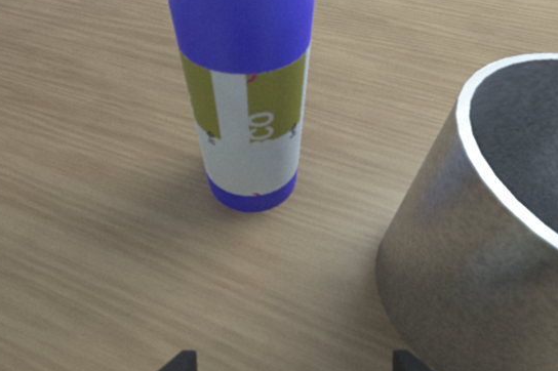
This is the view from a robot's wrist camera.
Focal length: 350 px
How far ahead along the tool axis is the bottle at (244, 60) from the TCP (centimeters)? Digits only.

2.4

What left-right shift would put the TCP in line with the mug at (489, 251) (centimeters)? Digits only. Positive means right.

+4.7

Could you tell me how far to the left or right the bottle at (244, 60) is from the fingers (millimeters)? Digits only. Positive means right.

-16

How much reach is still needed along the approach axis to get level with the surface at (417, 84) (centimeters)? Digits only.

16.9

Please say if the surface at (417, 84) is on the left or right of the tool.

right

